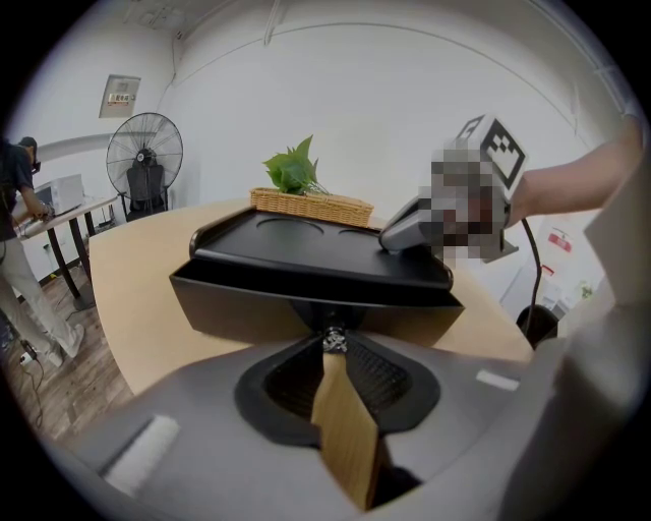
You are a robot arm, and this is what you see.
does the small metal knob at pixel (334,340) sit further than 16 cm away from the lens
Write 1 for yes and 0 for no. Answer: 0
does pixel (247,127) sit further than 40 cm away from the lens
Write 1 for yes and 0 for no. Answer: 1
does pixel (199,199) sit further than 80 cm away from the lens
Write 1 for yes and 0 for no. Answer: 1
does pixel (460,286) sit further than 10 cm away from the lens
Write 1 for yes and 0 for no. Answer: 1
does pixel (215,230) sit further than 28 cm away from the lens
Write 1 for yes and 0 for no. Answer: 0
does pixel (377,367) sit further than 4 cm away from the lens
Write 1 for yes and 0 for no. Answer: 1
